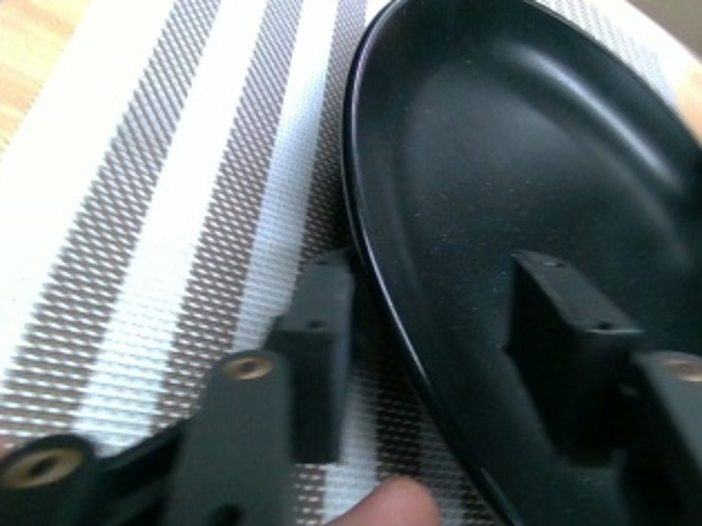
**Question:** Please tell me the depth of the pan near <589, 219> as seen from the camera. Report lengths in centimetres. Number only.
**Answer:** 18.0

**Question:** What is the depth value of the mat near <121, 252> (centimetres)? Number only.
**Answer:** 9.9

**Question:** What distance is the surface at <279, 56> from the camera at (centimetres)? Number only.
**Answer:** 14.2

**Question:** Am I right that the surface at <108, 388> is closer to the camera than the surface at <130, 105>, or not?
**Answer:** yes

